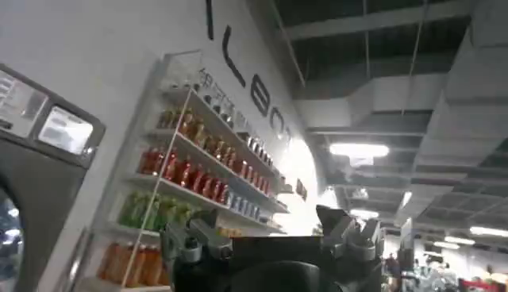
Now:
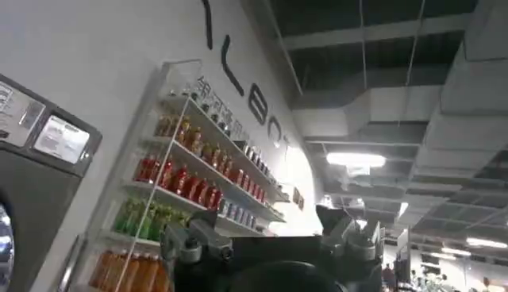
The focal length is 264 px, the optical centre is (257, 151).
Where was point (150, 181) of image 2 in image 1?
[154, 173]
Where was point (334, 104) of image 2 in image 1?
[337, 94]
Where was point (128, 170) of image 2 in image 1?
[132, 163]
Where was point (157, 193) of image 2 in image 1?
[161, 185]
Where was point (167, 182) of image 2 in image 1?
[171, 174]
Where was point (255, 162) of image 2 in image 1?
[259, 153]
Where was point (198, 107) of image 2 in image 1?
[201, 99]
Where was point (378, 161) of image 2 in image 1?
[381, 151]
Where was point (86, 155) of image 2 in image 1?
[91, 146]
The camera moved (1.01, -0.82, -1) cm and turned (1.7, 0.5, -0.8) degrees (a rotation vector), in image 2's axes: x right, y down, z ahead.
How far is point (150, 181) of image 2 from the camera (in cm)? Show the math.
Same point in image 1: (154, 173)
Lens distortion: small
Corrected for the turn = (154, 173) rotated by (-1.7, -0.5, 0.8) degrees = (151, 180)
Parallax in x = 151 - 150 = 1 px, too small to triangulate
Depth by eye: about 166.2 cm
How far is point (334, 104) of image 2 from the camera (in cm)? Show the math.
Same point in image 1: (337, 94)
Lens distortion: small
Corrected for the turn = (337, 94) rotated by (-1.7, -0.5, 0.8) degrees = (335, 103)
Parallax in x = 335 - 334 = 1 px, too small to triangulate
Depth by eye: about 480.5 cm
